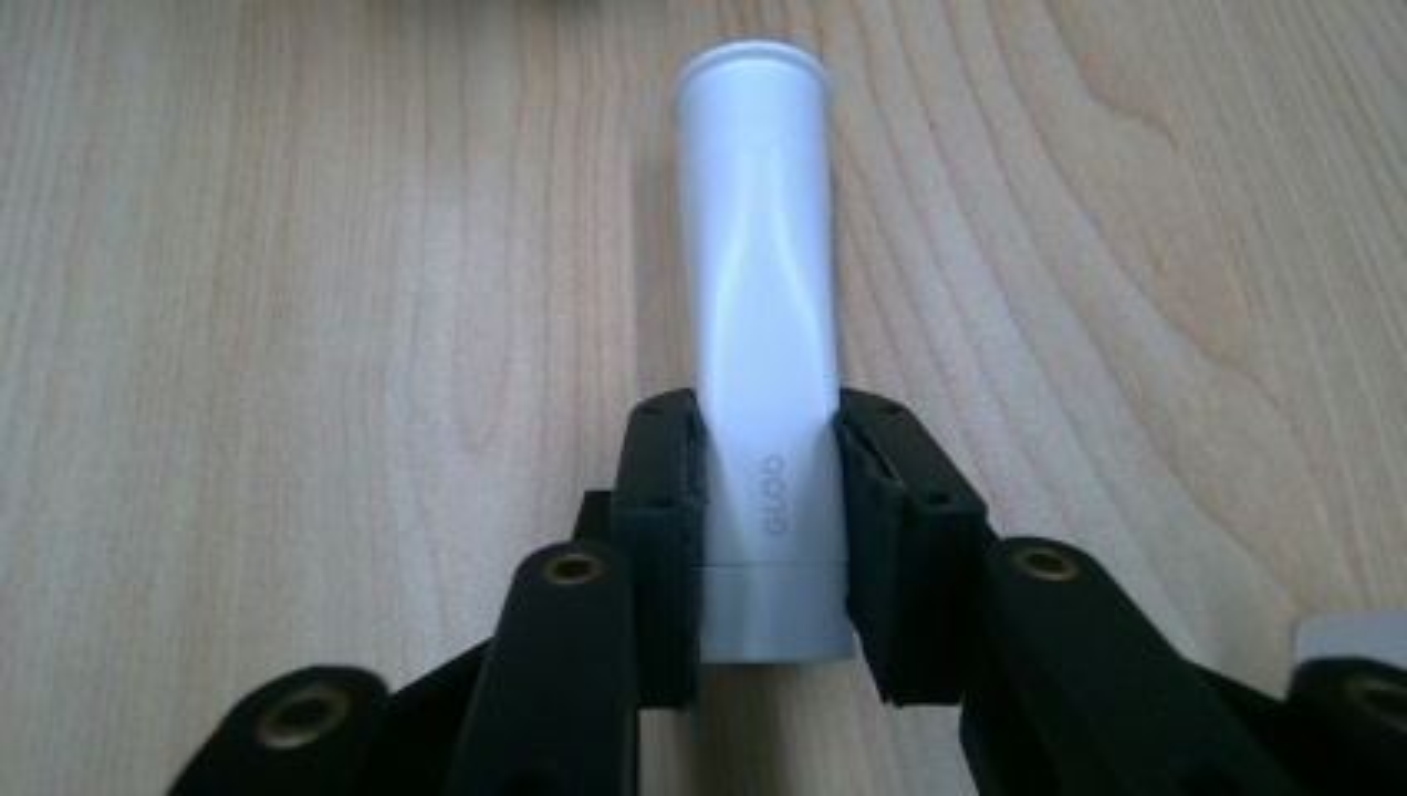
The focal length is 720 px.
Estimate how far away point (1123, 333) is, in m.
0.124
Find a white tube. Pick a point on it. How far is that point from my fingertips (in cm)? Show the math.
Where the fingertips would meet: pixel (759, 439), depth ≈ 11.2 cm
White tube: pixel (754, 87), depth ≈ 9.0 cm
Ahead = object depth - fingertip depth = 9.0 - 11.2 = -2.2 cm
Right of the fingertips ≈ -0.2 cm
Down from the fingertips ≈ -4.5 cm
Total distance = √(ahead² + right² + down²) = √((-2.2)² + (-0.2)² + (-4.5)²) = 5.0 cm
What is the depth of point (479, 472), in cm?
11.2
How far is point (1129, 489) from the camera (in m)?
0.116
